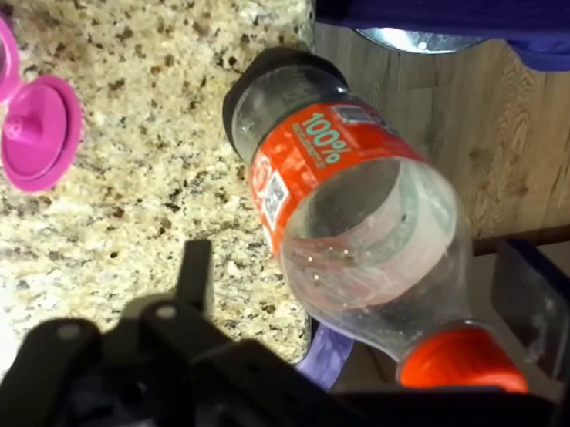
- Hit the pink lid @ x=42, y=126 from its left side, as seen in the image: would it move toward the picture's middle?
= yes
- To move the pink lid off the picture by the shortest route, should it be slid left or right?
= left
